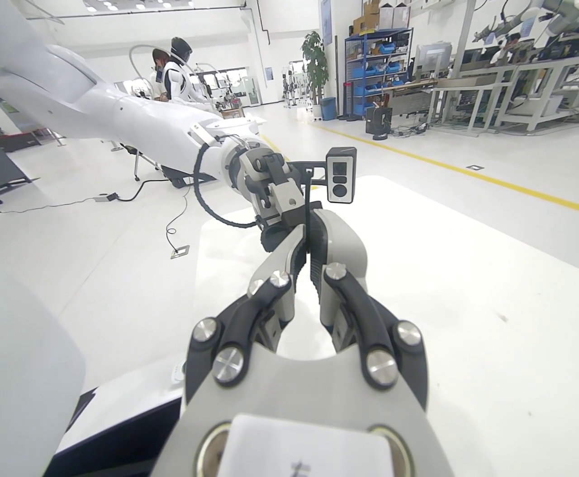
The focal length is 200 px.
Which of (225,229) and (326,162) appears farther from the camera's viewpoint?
(225,229)

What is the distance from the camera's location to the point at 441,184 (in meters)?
1.931

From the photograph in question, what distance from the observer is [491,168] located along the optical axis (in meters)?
2.074

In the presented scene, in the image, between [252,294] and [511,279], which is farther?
[511,279]

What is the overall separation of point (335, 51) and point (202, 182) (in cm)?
382.0

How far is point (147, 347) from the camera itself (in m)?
1.003

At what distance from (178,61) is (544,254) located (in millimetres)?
3134

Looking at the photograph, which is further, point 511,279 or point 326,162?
point 511,279

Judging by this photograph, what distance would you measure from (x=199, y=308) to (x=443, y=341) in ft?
1.186

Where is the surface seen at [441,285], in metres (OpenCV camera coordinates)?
(0.216, 0.100, 0.323)

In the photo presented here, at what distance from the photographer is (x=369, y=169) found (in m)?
2.417

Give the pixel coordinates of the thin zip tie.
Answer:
(308, 203)

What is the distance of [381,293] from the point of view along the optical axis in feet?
1.055

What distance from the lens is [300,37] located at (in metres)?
5.489

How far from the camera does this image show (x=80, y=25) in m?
4.220

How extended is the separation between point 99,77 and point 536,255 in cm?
78.7

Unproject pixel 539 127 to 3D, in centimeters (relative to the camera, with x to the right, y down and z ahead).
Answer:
(326.7, -134.4, 281.8)

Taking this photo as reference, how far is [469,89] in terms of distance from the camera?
285.6 cm
